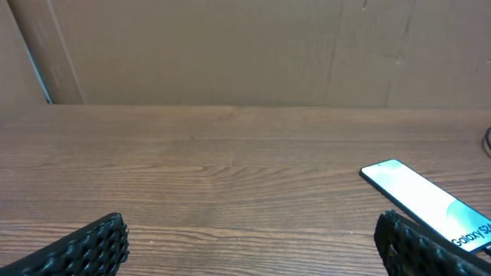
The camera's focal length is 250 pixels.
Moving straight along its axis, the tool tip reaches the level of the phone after 17.5 cm.
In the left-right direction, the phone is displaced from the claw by 23.6 cm right.
